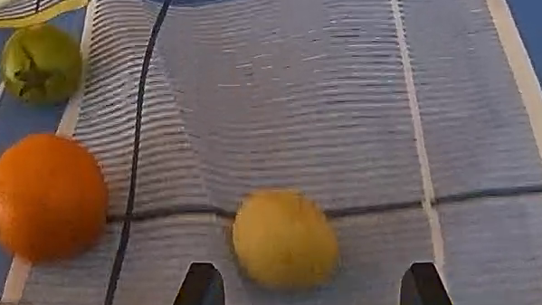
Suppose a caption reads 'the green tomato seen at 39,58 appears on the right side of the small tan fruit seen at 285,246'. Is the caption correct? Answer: no
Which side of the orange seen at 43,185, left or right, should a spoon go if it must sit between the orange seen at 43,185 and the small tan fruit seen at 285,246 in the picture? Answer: right
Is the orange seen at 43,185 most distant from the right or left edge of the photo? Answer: right
